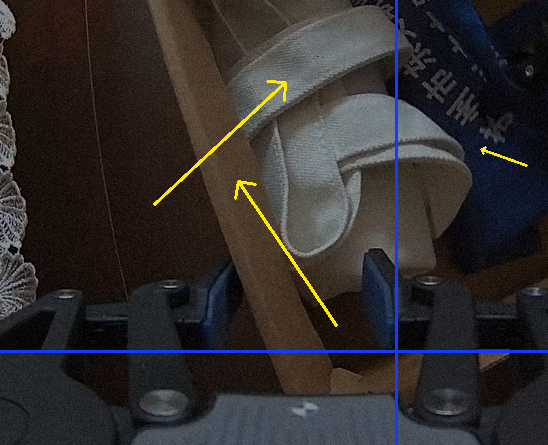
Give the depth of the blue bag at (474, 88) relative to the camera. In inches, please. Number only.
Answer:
8.4
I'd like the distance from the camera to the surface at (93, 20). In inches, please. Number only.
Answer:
19.8
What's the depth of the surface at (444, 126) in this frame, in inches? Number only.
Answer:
8.5
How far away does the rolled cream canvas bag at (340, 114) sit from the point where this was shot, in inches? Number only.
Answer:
7.3
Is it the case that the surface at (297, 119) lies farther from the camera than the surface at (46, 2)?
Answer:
No
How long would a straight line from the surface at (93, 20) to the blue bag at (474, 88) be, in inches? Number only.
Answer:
18.1
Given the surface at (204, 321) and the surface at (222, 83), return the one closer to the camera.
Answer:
surface at (204, 321)
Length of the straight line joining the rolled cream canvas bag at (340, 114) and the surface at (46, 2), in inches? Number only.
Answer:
20.3
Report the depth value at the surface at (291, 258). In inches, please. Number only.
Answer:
6.7
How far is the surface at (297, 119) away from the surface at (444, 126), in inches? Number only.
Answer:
3.1
